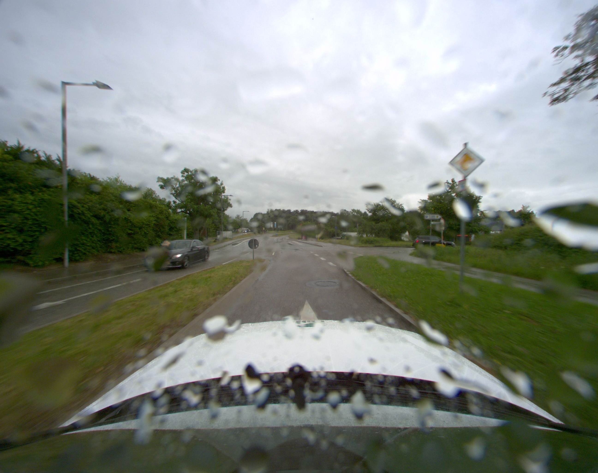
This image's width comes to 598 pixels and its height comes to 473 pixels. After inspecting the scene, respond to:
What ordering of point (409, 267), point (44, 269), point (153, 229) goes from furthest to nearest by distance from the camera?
point (153, 229), point (44, 269), point (409, 267)

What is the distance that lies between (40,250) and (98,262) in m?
2.81

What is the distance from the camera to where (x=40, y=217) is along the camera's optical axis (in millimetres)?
9102

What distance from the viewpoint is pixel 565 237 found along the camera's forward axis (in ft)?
29.0

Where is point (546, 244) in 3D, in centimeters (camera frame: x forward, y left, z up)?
(908, -988, -36)

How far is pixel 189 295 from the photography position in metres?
5.22

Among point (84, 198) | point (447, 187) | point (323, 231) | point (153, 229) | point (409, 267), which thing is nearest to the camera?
point (409, 267)

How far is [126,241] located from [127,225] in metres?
1.35

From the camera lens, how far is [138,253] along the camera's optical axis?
49.9ft

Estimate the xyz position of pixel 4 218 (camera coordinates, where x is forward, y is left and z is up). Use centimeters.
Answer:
(870, 1161, 65)

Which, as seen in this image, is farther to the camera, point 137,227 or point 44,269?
point 137,227

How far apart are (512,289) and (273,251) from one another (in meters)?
19.5

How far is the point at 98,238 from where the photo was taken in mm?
11829

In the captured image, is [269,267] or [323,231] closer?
[269,267]

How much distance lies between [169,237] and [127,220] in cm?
585

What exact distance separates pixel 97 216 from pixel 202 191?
24.7 metres

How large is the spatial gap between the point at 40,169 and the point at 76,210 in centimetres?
245

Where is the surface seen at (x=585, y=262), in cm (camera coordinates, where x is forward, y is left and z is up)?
(684, -864, -82)

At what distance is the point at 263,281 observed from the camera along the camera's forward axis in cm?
755

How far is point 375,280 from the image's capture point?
21.5 feet

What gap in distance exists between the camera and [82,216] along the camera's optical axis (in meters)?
10.7

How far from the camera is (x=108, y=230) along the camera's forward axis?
1277 centimetres

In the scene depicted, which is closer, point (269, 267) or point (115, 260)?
point (269, 267)
